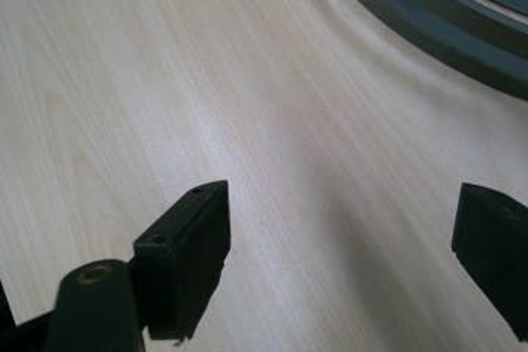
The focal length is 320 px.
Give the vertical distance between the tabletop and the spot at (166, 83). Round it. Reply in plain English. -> The spot at (166, 83) is 0 centimetres above the tabletop.
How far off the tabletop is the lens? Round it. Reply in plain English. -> The camera is 15 centimetres above the tabletop.
